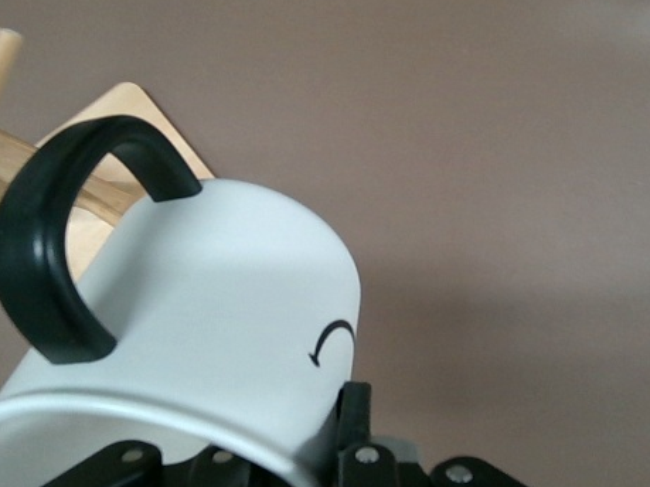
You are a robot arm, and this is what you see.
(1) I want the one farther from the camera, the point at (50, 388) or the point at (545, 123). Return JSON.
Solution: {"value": "point at (545, 123)"}
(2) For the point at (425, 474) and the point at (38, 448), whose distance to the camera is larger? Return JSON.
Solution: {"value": "point at (38, 448)"}
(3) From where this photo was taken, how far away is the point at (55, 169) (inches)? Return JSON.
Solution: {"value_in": 4.6}
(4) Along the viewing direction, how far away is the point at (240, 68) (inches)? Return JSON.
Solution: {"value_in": 19.8}
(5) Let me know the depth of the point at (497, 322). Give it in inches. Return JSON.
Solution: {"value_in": 19.6}
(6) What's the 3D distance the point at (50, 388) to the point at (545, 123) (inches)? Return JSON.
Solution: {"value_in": 19.7}
